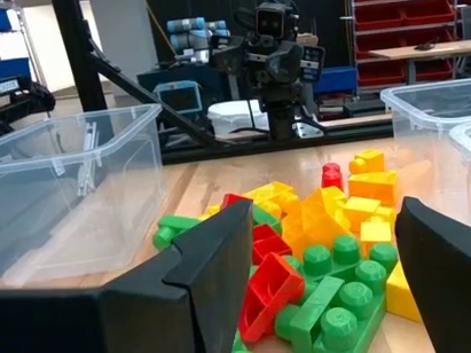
The red block at (275, 288) is placed, relative to the yellow brick at (375, 234), to the left in this shot.
For the yellow block at (375, 186) to get to the red block at (275, 288), it must be dragged across the image to the left.
depth from camera, the yellow block at (375, 186) vs the red block at (275, 288): farther
Vertical direction in the photo, the red block at (275, 288) to the yellow brick at (375, 234): up.
The way the yellow block at (375, 186) must go, vertically in the frame, to land at the red block at (275, 288) is down.
